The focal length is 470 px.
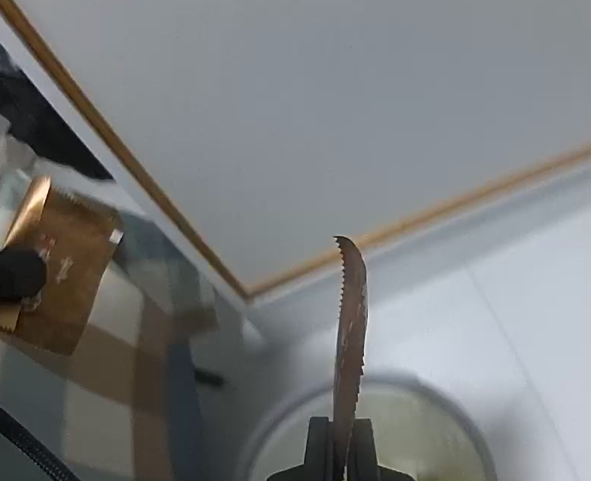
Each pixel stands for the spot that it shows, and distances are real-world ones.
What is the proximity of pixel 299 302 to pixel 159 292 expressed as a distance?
7.32 inches

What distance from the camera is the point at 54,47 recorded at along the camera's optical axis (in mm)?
332

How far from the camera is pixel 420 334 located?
1.983ft

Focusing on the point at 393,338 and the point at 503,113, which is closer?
the point at 503,113

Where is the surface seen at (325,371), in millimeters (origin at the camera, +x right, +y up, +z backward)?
(41, -182, -628)

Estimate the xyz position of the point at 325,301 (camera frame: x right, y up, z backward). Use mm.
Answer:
(40, -83, -627)

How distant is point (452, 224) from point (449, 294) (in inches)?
4.42

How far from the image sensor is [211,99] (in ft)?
1.331

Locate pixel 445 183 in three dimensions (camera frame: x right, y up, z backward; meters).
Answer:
(0.176, 0.070, -0.532)

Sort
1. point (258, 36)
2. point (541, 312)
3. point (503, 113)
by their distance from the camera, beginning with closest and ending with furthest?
point (258, 36), point (503, 113), point (541, 312)

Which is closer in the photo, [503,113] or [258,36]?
[258,36]

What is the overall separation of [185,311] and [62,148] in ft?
0.895

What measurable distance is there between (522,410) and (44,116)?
68.8 cm

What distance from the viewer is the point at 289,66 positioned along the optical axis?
1.309 ft

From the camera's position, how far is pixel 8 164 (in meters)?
1.541

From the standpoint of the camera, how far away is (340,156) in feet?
1.572

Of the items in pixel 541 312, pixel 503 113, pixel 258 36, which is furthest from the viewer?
pixel 541 312

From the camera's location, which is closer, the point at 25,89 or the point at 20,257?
the point at 20,257

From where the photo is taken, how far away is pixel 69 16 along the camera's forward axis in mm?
318

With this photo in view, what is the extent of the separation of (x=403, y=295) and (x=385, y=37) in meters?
0.382

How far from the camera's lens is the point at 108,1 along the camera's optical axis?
32.0 cm

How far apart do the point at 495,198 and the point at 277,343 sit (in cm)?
36.8

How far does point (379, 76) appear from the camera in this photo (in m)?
0.421
